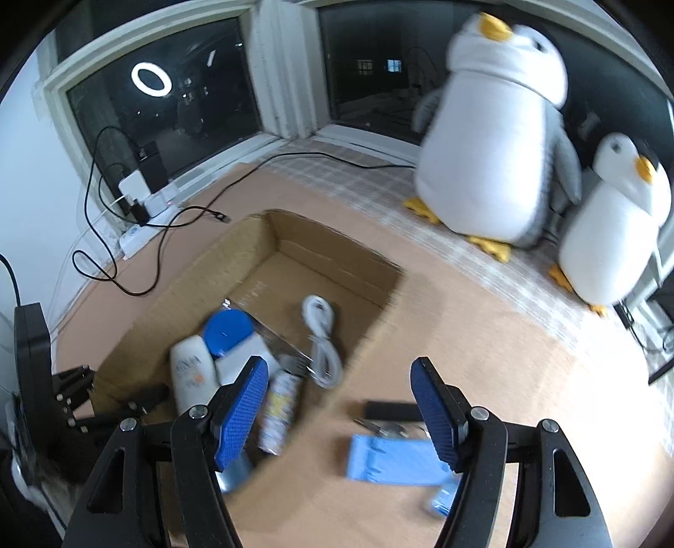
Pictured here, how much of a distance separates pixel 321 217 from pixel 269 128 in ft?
1.13

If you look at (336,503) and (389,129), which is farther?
(389,129)

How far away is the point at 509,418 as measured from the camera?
0.17 meters

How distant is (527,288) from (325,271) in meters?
0.23

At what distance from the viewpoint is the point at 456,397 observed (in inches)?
3.11

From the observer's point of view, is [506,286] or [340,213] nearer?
[506,286]

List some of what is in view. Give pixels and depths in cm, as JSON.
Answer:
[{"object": "black stick", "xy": [391, 411], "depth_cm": 17.6}, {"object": "small blue bottle", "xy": [442, 500], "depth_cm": 13.4}, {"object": "blue phone stand", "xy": [391, 459], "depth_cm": 15.9}]

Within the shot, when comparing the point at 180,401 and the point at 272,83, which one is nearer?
the point at 180,401

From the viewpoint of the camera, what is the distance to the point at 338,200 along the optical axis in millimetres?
349

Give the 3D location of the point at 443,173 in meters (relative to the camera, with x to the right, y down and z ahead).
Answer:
(0.118, -0.134, 0.252)

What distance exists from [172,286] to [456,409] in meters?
0.23

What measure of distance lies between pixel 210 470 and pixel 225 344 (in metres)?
0.18

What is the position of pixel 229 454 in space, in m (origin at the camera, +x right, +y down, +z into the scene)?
(-0.034, 0.050, 0.065)

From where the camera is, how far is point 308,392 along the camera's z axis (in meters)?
0.20

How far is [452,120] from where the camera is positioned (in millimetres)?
213

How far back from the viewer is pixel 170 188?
0.36 meters

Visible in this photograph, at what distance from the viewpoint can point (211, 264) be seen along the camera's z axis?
23.0cm

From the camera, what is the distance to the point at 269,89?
40.8 centimetres
